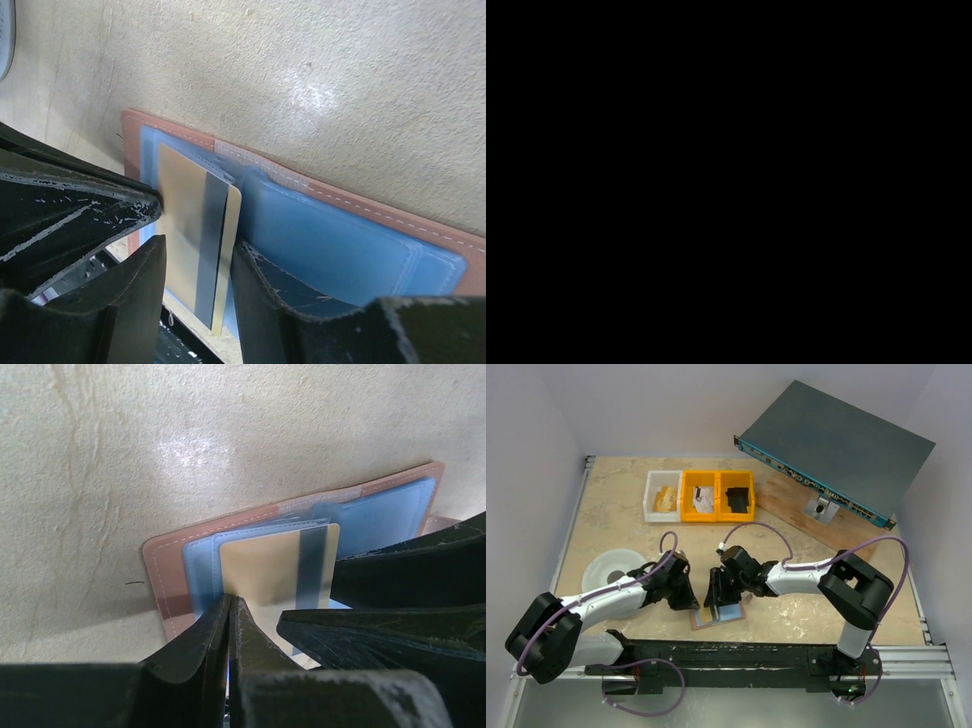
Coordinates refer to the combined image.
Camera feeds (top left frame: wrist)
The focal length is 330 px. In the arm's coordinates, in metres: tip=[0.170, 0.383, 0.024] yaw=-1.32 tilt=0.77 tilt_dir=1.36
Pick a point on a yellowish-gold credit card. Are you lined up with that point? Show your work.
Yellowish-gold credit card: pixel (188, 205)
Going straight down, the gripper lands at: (204, 240)
Gap right in the image ≈ -0.011 m
Gap up in the image ≈ 0.014 m
Image right, in the arm's axes = (cos(yaw), sin(yaw)) = (cos(-1.32), sin(-1.32)) = (0.248, -0.969)
Image up, in the arm's axes = (-sin(yaw), cos(yaw)) = (0.969, 0.248)
Move = gap right × image right + gap up × image up = -0.011 × (0.248, -0.969) + 0.014 × (0.969, 0.248) = (0.011, 0.014) m
New position = tip + move = (0.170, 0.383) + (0.011, 0.014) = (0.181, 0.397) m
Distance to move = √(0.011² + 0.014²) = 0.018 m
Lined up (within 0.02 m)? 0.018 < 0.02, so yes
